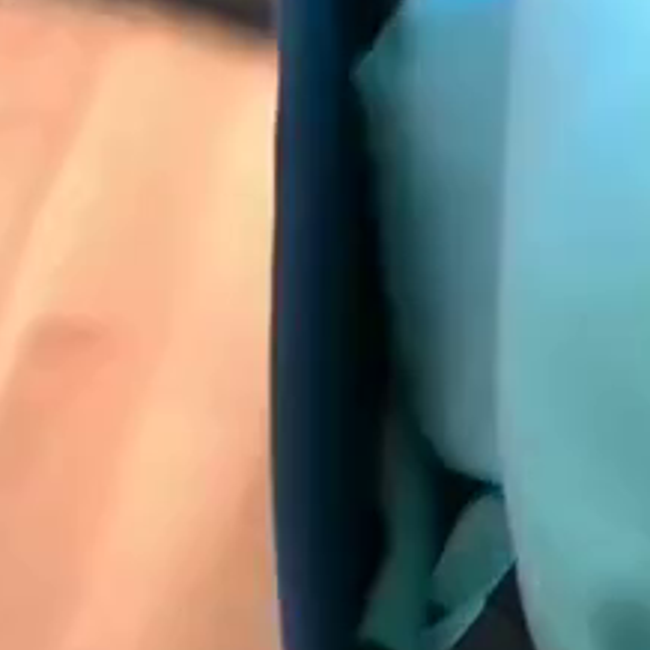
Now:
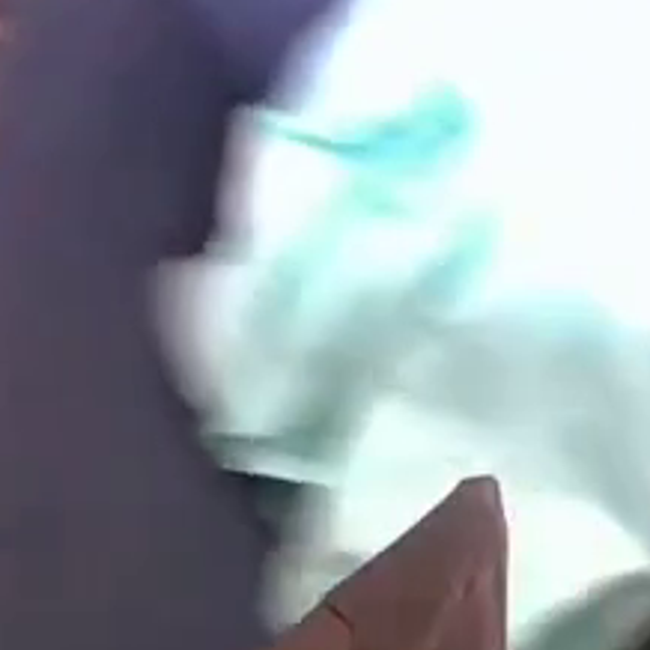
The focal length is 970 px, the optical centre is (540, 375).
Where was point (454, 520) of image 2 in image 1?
on the gripper
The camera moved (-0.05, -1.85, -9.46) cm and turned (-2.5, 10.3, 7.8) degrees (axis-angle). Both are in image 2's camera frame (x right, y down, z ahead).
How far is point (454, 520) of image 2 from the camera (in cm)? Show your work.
Same point in image 1: it moves with the camera, so can't triangulate
Estimated depth ≈ 9.1 cm
